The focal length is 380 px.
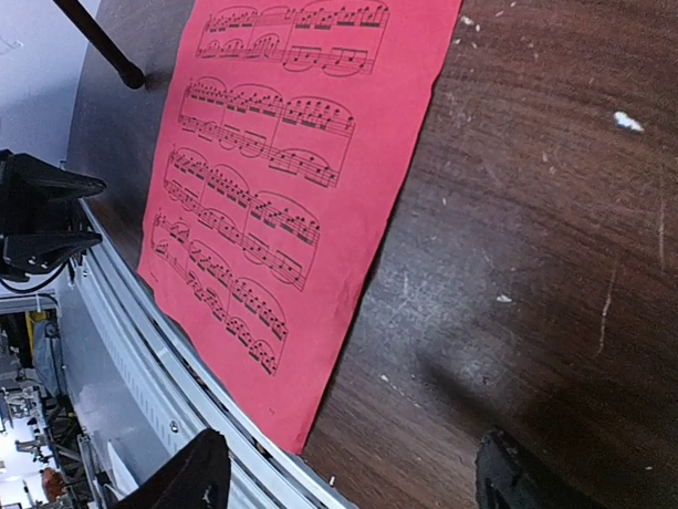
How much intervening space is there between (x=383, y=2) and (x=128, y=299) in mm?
314

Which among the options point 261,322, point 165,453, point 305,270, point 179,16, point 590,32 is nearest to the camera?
point 590,32

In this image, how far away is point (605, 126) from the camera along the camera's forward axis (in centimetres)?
8.2

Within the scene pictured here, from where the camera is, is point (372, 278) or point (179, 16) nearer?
point (372, 278)

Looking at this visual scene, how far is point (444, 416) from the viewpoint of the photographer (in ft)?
0.392

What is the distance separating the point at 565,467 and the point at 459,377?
4.9 centimetres

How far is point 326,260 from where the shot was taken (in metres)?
0.149

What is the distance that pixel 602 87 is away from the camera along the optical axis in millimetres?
80

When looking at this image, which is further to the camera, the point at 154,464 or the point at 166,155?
the point at 154,464

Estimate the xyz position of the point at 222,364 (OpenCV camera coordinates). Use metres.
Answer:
(-0.068, 0.064, 0.206)

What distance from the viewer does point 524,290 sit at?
10.1cm

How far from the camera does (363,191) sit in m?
0.136

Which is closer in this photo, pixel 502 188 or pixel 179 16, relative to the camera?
pixel 502 188

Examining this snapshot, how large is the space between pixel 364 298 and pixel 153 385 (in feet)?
0.781

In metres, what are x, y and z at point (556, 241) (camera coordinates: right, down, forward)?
(0.062, -0.003, 0.094)

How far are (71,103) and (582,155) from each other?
0.772m

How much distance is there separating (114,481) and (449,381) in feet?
2.217

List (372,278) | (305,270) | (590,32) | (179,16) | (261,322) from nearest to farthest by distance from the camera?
(590,32) < (372,278) < (305,270) < (261,322) < (179,16)

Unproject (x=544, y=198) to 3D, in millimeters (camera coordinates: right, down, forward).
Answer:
(59, -16, 95)

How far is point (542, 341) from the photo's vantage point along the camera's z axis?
0.320 feet

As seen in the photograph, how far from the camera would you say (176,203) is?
0.757ft

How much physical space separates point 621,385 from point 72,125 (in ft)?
2.440

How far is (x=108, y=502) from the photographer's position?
51.6cm
